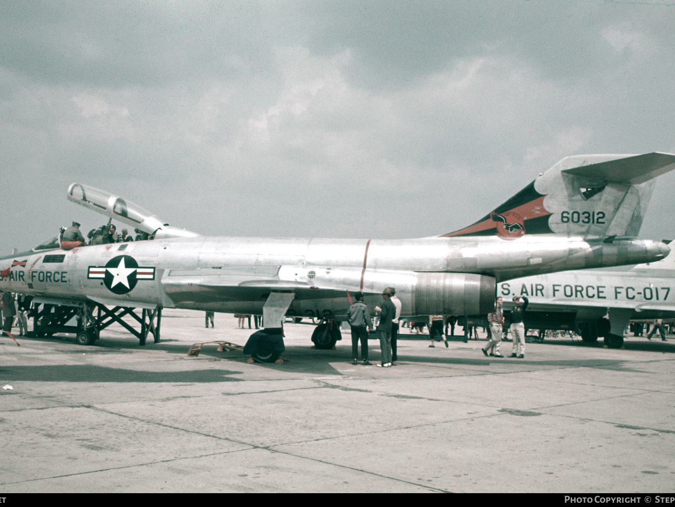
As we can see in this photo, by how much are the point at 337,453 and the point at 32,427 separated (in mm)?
3076

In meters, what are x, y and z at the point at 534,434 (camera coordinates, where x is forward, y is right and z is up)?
(6.04, 2.09, -1.92)

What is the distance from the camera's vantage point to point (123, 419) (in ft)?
20.0

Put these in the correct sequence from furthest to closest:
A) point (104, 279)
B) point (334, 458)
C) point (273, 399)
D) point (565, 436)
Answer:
1. point (104, 279)
2. point (273, 399)
3. point (565, 436)
4. point (334, 458)

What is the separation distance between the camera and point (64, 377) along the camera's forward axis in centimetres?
898

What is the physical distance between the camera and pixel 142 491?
3.86m

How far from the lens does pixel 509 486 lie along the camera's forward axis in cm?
424

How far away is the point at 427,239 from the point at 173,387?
7667 millimetres

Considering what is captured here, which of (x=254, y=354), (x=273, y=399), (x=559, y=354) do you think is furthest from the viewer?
(x=559, y=354)

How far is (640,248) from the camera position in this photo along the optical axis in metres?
12.7

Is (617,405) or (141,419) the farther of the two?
(617,405)

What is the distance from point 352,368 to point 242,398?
454 cm

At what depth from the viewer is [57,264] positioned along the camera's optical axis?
15.1 metres

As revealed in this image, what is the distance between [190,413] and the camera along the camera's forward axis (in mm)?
6602

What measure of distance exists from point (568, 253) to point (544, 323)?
11.1 meters

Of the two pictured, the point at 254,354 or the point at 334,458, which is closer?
the point at 334,458

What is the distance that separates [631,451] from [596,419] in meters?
1.64

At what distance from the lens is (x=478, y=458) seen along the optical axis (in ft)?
16.5

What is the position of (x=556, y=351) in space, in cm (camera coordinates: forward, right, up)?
(1976, 760, -339)

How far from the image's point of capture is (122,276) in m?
14.3

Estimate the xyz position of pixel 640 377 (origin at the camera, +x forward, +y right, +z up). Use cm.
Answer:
(1186, 631, -258)

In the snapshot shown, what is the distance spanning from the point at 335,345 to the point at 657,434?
1159 centimetres
